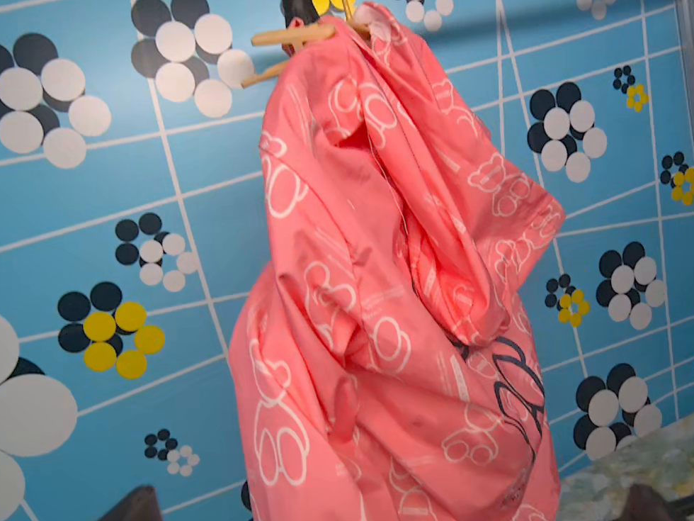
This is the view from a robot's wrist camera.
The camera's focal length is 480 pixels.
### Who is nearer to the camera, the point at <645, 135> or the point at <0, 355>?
The point at <0, 355>

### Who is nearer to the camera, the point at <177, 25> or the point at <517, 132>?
The point at <177, 25>

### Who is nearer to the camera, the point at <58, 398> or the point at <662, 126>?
The point at <58, 398>

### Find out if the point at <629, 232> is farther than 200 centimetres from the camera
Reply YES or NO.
NO

